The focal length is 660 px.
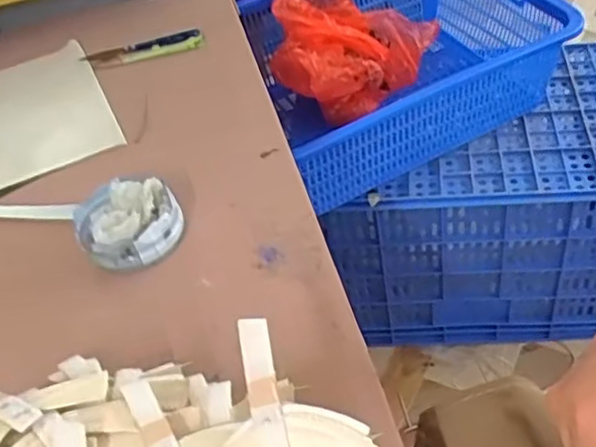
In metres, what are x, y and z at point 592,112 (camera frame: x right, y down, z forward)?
(0.477, -0.180, 1.006)

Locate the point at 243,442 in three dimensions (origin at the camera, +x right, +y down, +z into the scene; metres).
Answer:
(-0.023, 0.097, 0.298)

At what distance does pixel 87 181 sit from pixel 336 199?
1.381 feet

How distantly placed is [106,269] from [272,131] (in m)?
0.180

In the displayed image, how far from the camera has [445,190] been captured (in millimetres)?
952

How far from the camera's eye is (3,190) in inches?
22.39

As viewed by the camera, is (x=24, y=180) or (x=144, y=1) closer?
(x=24, y=180)

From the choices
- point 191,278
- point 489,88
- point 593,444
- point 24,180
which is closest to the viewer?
point 593,444

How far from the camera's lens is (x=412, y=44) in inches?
39.76

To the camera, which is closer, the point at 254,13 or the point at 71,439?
the point at 71,439

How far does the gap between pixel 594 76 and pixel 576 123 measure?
0.127m

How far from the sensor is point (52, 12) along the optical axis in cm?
75.1

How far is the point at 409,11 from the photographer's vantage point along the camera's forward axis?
1.170m

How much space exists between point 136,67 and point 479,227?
0.541 metres

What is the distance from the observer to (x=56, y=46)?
0.742m

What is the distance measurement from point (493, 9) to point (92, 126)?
2.492ft

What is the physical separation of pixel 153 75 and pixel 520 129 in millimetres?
592

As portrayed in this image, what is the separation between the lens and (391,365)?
46.40 inches

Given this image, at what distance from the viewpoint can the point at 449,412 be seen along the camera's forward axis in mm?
458

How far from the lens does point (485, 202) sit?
929 millimetres

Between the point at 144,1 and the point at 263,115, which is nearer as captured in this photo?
the point at 263,115

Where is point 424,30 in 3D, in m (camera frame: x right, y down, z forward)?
(0.198, -0.301, 1.009)

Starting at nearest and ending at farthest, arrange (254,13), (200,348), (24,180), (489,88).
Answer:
(200,348) < (24,180) < (489,88) < (254,13)
